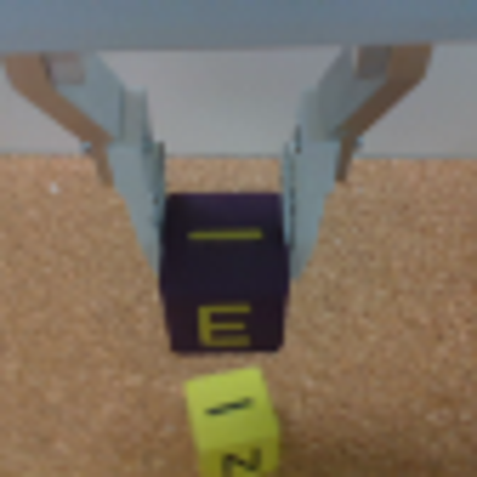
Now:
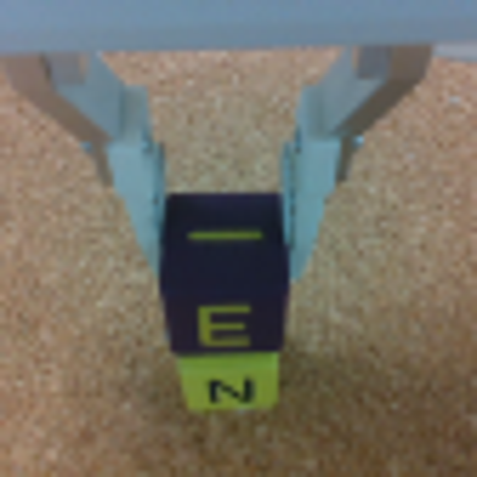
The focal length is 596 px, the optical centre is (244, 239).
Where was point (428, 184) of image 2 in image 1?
[357, 262]
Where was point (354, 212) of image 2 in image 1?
[305, 295]
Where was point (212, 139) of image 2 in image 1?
hidden
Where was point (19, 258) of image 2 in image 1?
[25, 383]
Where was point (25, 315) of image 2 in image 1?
[42, 433]
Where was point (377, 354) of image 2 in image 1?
[349, 409]
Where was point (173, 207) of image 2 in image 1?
moved
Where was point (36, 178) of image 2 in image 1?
[24, 309]
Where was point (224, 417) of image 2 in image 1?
out of view
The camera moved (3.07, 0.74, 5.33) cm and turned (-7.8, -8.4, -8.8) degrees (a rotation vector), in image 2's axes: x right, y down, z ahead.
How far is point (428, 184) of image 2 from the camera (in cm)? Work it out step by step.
Match in image 1: (357, 262)
Lens distortion: small
With the camera's turn undone = (357, 262) rotated by (7.8, 8.4, 8.8) degrees = (452, 205)
Parallax in x = 452 - 428 = 24 px
Pixels from centre = 452 - 244 = 208 px
Depth = (focal length * move right - pixels from centre * move ahead) / parallax = (596 * 3.07 - 208 * 5.33) / 24 = (1829.72 - 1108.64) / 24 = 721.08 / 24 = 30.0 cm
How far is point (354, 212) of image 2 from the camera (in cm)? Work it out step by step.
Match in image 1: (305, 295)
Lens distortion: small
With the camera's turn undone = (305, 295) rotated by (7.8, 8.4, 8.8) degrees = (391, 230)
Parallax in x = 391 - 354 = 37 px
Pixels from centre = 391 - 244 = 147 px
Depth = (focal length * move right - pixels from centre * move ahead) / parallax = (596 * 3.07 - 147 * 5.33) / 37 = (1829.72 - 783.51) / 37 = 1046.21 / 37 = 28.3 cm
